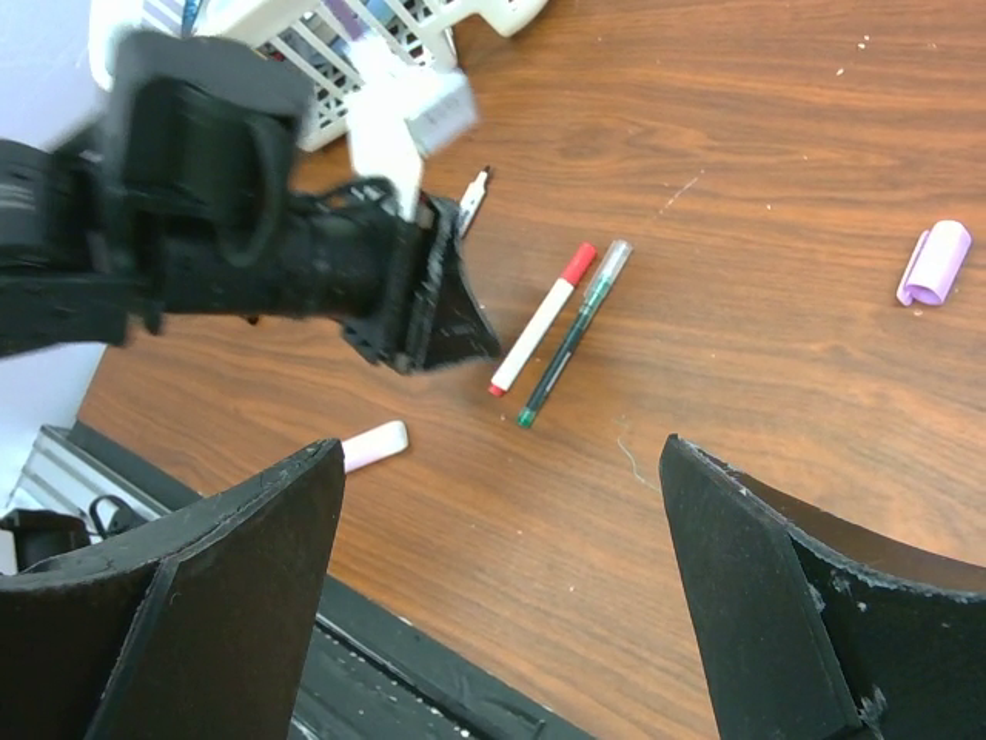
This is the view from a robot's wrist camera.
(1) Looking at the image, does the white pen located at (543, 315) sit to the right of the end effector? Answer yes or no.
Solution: Yes.
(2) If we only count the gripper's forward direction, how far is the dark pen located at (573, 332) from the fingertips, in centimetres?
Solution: 20.3 centimetres.
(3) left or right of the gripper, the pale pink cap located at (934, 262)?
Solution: Right.
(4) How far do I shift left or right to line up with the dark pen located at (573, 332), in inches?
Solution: Right 1.9 inches.
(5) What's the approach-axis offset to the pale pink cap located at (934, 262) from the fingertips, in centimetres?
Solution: 16.3 centimetres.
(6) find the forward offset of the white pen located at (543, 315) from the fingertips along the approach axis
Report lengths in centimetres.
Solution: 22.3 centimetres.
